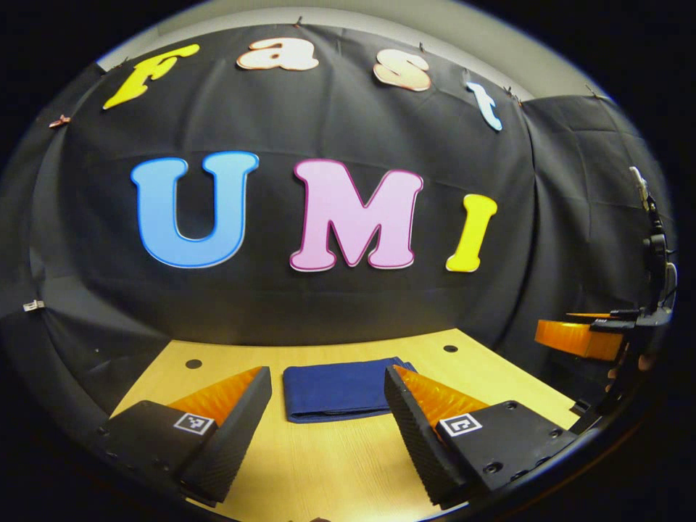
Depth estimate for the folded jeans @ x=335, y=391, please. That's 48.0 cm.
What distance is point x=418, y=346 from the camera at? That's 71.7 cm.
Work out how much farther point x=278, y=336 lies from the camera than point x=293, y=173 does. Looks like 13.1 cm.
Find the depth of point x=338, y=275. The camera is 60.8 cm from point x=338, y=275.
Give the depth of point x=343, y=342 relative to the camera. Maybe 70.0 cm.
How far is point x=343, y=342 away from the folded jeans @ x=335, y=391? Best guess: 22.9 cm.
Which is closer to where the photo was taken from, point x=504, y=322 or point x=184, y=281? The closer one is point x=184, y=281.
Q: distance between point x=293, y=173 and point x=504, y=322? Close to 104.4 cm.
